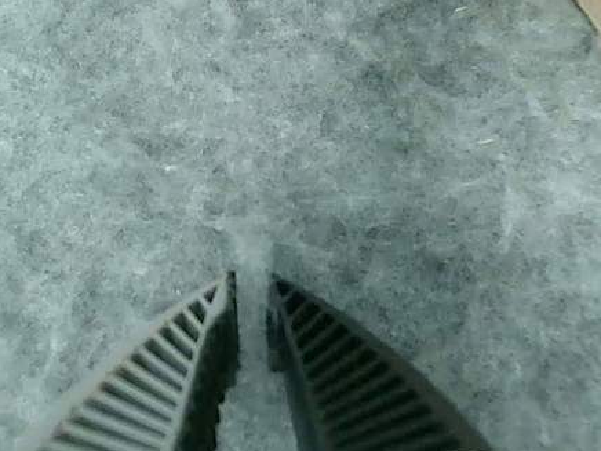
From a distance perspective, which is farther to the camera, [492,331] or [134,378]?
[492,331]

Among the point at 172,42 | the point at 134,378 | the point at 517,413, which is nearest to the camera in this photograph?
the point at 134,378

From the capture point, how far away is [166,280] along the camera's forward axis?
15.5cm

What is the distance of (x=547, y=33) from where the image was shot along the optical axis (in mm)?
165

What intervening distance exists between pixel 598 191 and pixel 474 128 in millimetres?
34

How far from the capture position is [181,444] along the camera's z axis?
89mm

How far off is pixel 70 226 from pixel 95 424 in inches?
3.04

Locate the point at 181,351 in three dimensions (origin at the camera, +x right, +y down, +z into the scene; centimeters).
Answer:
(-2.2, 2.3, 11.3)

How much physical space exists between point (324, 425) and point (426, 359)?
63 mm

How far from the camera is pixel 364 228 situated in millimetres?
156

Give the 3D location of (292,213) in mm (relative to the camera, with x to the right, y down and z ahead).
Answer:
(-2, -3, 157)

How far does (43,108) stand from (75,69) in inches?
0.52

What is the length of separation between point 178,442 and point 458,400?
0.266 feet

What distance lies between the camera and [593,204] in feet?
0.511

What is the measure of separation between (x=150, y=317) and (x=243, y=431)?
0.115 feet

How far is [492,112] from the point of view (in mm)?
161

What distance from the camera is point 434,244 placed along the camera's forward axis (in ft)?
0.508

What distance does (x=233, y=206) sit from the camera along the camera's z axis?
158mm

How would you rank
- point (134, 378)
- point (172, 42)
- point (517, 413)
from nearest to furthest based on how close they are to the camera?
point (134, 378) → point (517, 413) → point (172, 42)

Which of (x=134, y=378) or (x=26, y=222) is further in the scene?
(x=26, y=222)

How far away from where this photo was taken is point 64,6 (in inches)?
6.66

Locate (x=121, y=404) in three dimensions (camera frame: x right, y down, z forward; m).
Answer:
(-0.027, 0.027, 0.095)

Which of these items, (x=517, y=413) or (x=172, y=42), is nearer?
(x=517, y=413)
